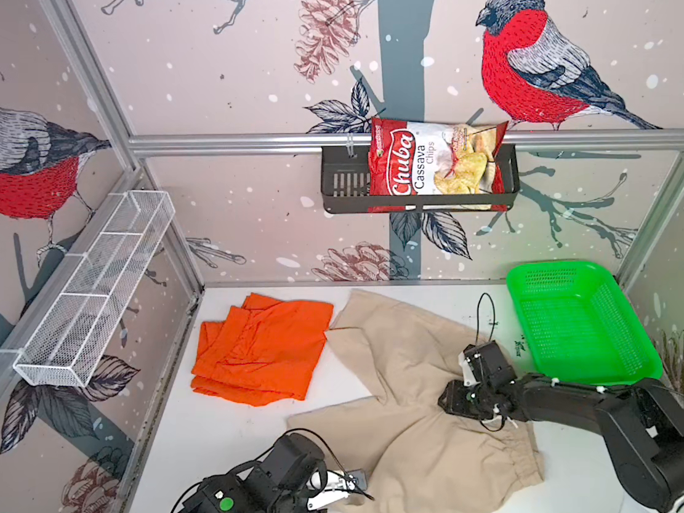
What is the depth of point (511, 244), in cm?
120.2
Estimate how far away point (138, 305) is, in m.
1.020
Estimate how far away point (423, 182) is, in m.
0.895
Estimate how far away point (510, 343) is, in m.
1.094
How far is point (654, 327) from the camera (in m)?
1.141
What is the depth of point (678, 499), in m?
0.531
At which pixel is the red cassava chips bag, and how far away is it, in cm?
(414, 166), 89.6 cm
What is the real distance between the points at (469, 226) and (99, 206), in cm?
82.2
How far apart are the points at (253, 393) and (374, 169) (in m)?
0.544
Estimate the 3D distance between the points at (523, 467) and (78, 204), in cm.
97.5
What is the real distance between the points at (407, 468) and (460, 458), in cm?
10.8
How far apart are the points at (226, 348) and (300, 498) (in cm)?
52.7
